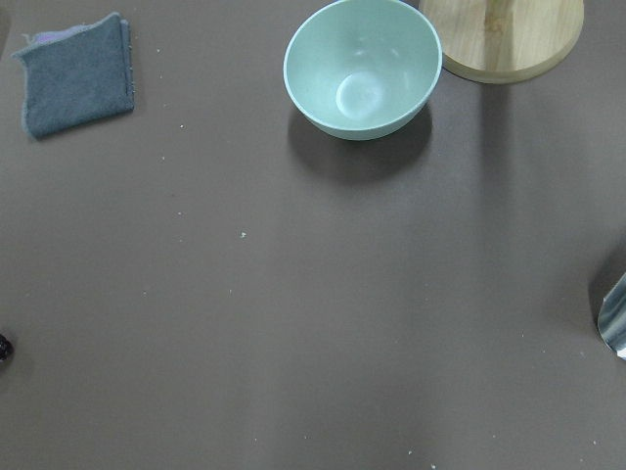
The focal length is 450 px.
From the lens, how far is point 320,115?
0.412m

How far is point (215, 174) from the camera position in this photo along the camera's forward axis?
0.442m

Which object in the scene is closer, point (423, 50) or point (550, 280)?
point (550, 280)

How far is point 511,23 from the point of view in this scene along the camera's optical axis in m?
0.419

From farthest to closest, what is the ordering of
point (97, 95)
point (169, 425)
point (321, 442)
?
point (97, 95) → point (169, 425) → point (321, 442)

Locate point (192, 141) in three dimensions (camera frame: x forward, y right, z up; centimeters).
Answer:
(45.7, -12.3, 9.3)

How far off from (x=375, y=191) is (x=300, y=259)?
0.091 metres

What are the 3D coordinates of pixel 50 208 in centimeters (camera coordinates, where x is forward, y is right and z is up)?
(46.4, -27.1, 2.6)

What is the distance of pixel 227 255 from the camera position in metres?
0.417

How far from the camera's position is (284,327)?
390mm

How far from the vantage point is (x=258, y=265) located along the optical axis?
409 mm

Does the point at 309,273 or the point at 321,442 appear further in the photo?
the point at 309,273

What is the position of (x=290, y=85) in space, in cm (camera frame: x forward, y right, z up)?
(39.0, -2.1, 12.7)

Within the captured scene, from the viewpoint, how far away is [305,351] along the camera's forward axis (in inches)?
15.02

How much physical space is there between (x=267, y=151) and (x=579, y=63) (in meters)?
0.298

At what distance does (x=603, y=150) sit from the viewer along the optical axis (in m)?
0.385

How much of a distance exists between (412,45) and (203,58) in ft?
0.723

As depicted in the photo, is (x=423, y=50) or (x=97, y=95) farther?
(x=97, y=95)

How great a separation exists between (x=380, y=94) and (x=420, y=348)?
232 mm

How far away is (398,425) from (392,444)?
0.048 ft

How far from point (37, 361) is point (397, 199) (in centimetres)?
36.5

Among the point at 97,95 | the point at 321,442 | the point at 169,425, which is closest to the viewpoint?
the point at 321,442

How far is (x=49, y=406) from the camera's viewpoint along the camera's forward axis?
16.01 inches
